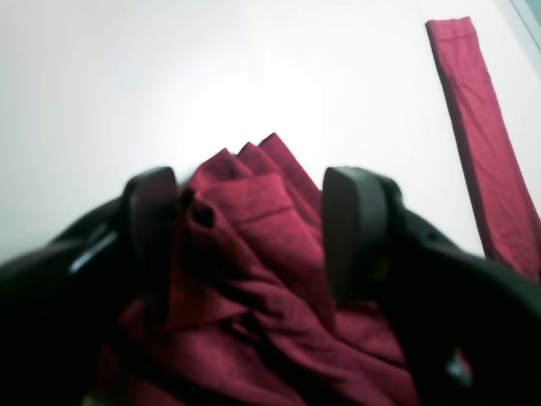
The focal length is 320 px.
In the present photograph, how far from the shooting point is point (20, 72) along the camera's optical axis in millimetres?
142

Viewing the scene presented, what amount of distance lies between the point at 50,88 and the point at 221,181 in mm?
94

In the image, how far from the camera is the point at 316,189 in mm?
221

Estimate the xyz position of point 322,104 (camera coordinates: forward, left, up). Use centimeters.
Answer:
(24.5, -3.9, 7.5)

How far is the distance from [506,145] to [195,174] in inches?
15.85

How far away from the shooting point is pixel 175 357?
144 mm

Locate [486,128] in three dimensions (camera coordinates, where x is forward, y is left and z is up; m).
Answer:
(0.376, -0.246, 0.085)

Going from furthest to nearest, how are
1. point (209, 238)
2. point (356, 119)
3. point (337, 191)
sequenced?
point (356, 119) > point (209, 238) > point (337, 191)

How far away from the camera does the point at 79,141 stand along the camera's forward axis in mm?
150

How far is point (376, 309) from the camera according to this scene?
21.9cm

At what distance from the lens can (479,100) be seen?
378 millimetres

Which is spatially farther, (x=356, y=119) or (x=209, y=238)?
(x=356, y=119)

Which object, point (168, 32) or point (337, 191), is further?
point (168, 32)

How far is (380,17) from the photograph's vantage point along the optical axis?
30.8cm

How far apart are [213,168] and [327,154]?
99mm

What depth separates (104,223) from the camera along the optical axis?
0.248 ft

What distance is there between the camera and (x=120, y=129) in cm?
16.1

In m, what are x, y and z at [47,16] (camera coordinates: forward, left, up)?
(0.152, 0.112, 0.093)

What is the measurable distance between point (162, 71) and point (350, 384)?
0.21 meters

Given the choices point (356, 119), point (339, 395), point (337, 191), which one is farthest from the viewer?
point (356, 119)

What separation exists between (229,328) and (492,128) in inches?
15.30

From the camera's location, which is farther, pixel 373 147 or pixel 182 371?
pixel 373 147

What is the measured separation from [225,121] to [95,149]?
0.08 m
